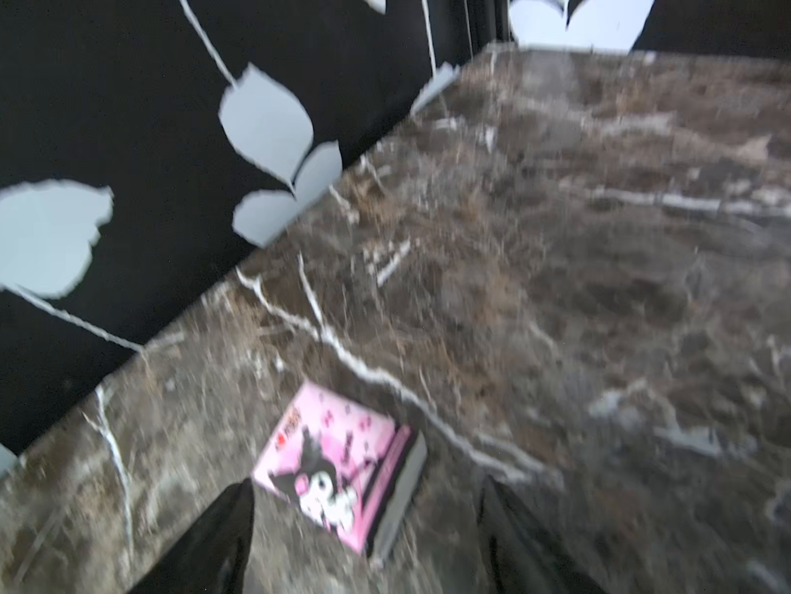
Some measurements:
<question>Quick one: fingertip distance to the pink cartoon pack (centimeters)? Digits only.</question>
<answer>6.3</answer>
